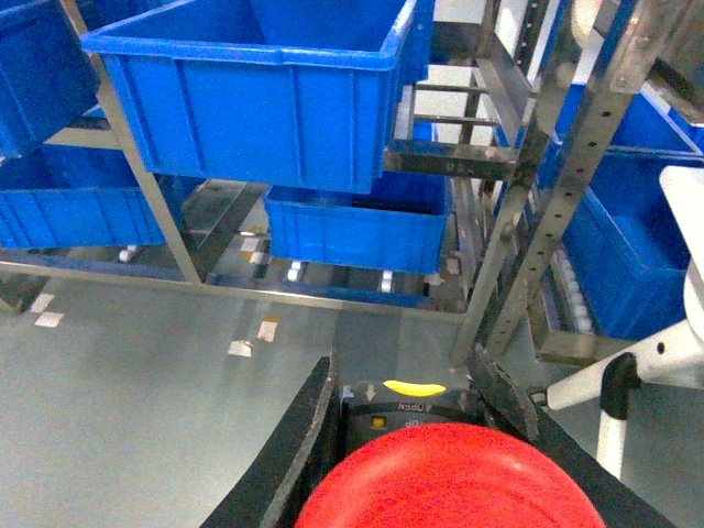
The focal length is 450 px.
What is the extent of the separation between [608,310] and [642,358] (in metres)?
0.160

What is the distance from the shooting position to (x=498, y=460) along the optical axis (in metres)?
0.072

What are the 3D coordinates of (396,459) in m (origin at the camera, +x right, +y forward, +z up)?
(0.005, 0.064, -0.027)

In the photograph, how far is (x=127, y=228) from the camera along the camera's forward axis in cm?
108.6

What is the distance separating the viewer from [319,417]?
0.073m

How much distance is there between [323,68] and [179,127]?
202 mm

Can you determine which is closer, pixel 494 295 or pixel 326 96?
pixel 326 96

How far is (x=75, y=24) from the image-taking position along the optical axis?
23.41 inches

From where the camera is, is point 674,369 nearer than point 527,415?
No

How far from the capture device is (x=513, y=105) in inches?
35.41

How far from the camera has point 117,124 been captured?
27.63 inches

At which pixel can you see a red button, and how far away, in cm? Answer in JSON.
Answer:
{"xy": [447, 484], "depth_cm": 6.2}

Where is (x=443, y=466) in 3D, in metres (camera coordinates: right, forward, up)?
(0.012, 0.063, -0.028)

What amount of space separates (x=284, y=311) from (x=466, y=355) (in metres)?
0.543

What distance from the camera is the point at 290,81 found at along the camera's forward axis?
480 mm

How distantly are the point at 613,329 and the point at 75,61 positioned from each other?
3.464 feet

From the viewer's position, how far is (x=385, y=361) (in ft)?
3.962

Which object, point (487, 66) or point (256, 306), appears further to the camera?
point (256, 306)
